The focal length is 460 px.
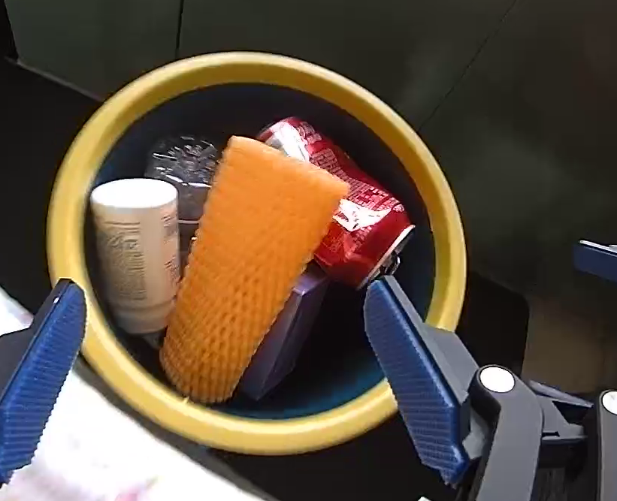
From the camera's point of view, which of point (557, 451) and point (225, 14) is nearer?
point (557, 451)

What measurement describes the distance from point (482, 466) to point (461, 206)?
80.0 centimetres

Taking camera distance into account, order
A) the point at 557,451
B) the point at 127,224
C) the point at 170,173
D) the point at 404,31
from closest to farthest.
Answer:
the point at 557,451 → the point at 127,224 → the point at 170,173 → the point at 404,31

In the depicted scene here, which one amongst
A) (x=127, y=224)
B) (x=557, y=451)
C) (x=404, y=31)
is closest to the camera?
(x=557, y=451)

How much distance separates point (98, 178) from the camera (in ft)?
0.748

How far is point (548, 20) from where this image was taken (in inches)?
17.66

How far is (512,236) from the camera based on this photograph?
33.41 inches

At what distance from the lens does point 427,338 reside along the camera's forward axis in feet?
0.320

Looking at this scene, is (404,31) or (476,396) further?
(404,31)

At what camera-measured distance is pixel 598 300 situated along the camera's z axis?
98.8 centimetres

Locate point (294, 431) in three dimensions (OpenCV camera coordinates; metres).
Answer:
(-0.003, 0.085, 0.205)

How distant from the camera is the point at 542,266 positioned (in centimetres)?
91.1

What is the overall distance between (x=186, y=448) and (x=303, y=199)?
0.419ft

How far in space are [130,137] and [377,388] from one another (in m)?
0.196

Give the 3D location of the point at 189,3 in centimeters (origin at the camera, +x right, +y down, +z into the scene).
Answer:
(-16.3, -35.4, 58.0)

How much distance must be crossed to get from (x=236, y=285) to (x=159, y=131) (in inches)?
4.43

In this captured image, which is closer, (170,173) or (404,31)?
(170,173)

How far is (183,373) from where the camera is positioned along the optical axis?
0.765ft

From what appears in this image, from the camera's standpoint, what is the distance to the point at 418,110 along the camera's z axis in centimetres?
64.8

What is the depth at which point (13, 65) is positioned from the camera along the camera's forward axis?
0.866 metres

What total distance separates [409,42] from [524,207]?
1.272 ft

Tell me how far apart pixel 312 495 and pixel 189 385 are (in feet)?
2.238

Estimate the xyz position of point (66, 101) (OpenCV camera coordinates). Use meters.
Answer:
(-0.529, -0.322, 0.878)
